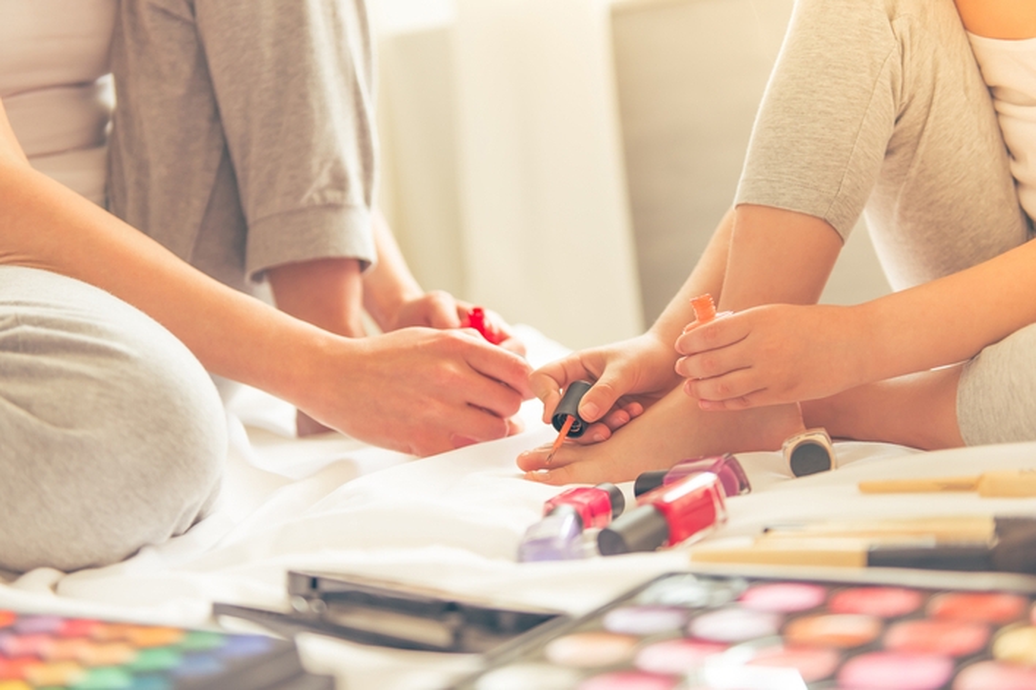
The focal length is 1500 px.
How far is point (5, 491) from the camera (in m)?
0.79
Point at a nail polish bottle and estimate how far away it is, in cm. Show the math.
Position in the image: (667, 516)
Endpoints: (599, 547), (722, 491)
Size in the image = sqrt((722 - 599)**2 + (547 - 491)**2) = 135 px
True size ~ 6.8 cm
Depth = focal length * true size / size in the image = 1500 * 6.8 / 135 = 75.6 cm
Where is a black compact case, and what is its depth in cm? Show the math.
Position in the image: (395, 616)
Endpoints: (217, 604), (562, 622)
Size in the image = sqrt((562 - 217)**2 + (622 - 604)**2) = 345 px
True size ~ 15.3 cm
Depth = focal length * true size / size in the image = 1500 * 15.3 / 345 = 66.5 cm
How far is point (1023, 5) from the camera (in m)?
0.98
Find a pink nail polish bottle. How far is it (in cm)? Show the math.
Position in the image: (698, 465)
Endpoints: (637, 478), (744, 472)
Size in the image = sqrt((744 - 637)**2 + (478 - 472)**2) = 107 px
True size ~ 6.2 cm
Depth = focal length * true size / size in the image = 1500 * 6.2 / 107 = 86.9 cm
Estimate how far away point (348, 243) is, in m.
1.16
